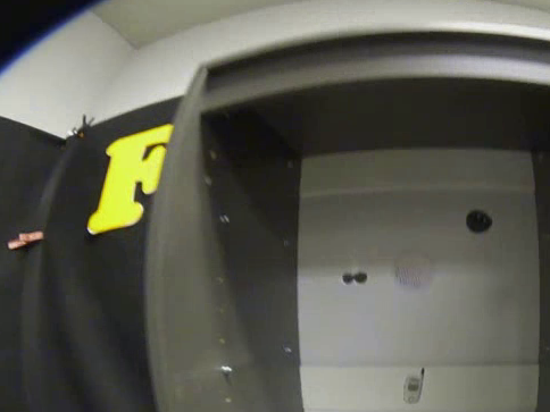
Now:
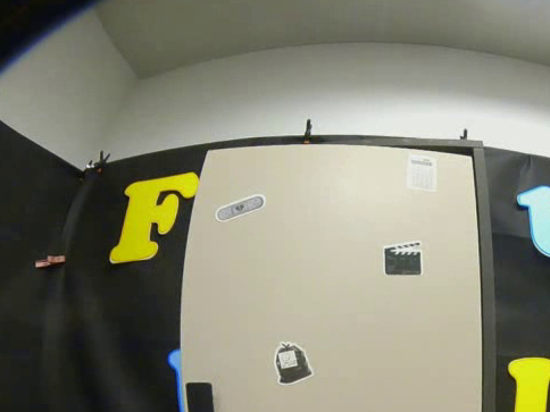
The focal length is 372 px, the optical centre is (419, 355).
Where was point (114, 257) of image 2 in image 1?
[93, 226]
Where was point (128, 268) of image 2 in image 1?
[110, 237]
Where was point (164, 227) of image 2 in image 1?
[149, 185]
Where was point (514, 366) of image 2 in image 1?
out of view
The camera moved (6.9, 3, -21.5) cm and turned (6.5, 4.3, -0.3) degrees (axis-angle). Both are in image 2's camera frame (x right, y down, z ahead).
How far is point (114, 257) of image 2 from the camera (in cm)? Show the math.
Match in image 1: (93, 226)
Lens distortion: too large to triangulate
Depth ≈ 74.7 cm
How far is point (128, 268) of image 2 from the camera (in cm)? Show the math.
Match in image 1: (110, 237)
Lens distortion: too large to triangulate
Depth ≈ 76.1 cm
